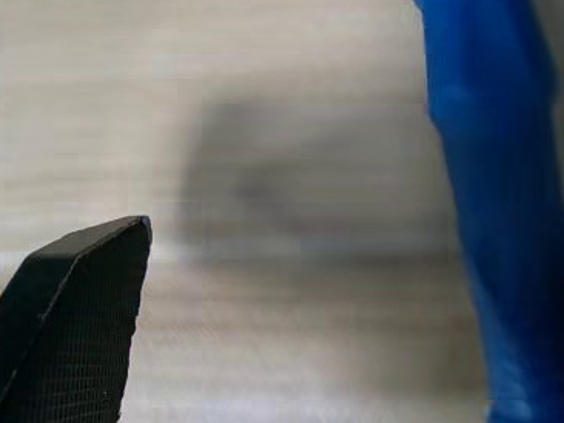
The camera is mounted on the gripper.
Distance of the spot at (392,341) from the lens, in inches? Spell it out. Answer: four inches
Does the screwdriver seen at (503,240) sit beyond the 2 inches mark from the camera? Answer: yes
Tell me how far into the scene the spot at (179,176) sits, measured from the camera. (Unit: inches) Spell it out. Answer: five inches
What distance separates the spot at (248,375) from the camera, in inches? Spell it out. Answer: four inches
What's the depth to the spot at (253,173), in inches? Spell it out. Answer: five inches
Pick the nearer of the spot at (315,2) and the spot at (512,82). Answer: the spot at (512,82)
